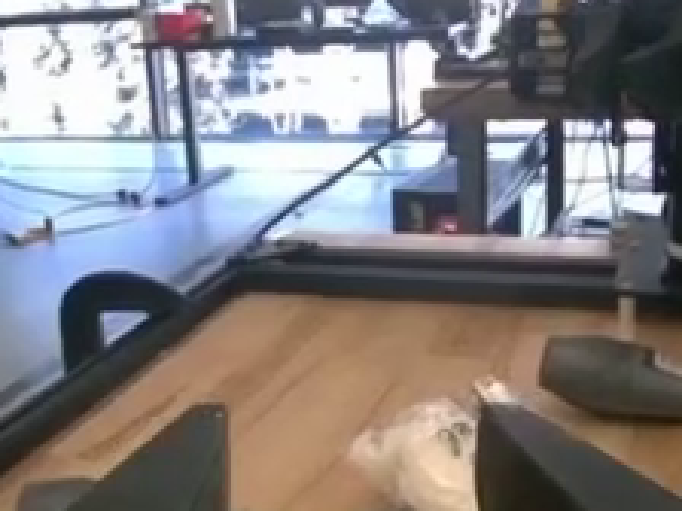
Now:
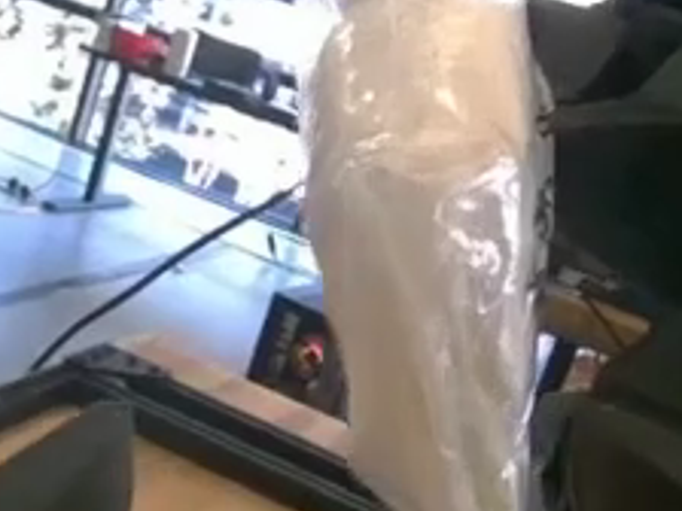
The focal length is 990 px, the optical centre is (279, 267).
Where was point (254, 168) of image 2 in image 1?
[334, 102]
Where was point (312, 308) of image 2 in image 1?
[433, 191]
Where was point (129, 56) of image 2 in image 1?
[178, 37]
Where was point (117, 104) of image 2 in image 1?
[186, 92]
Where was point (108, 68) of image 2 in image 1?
[164, 60]
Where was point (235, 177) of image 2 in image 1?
[321, 115]
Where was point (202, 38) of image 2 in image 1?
out of view
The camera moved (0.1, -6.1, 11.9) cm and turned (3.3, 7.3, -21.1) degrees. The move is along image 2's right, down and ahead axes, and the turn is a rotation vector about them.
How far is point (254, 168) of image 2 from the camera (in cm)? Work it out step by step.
Same point in image 1: (334, 102)
Lens distortion: small
With the camera's turn undone = (334, 102) rotated by (-3.3, -7.3, 21.1) degrees = (255, 167)
Shift in x = 255 - 254 = 1 px, too small to triangulate
Depth ≈ 471.7 cm
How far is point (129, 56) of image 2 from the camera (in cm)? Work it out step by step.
Same point in image 1: (178, 37)
Lens distortion: small
With the camera's turn undone = (178, 37) rotated by (-3.3, -7.3, 21.1) degrees = (134, 48)
Shift in y = 48 - 56 = -8 px, too small to triangulate
Depth ≈ 459.5 cm
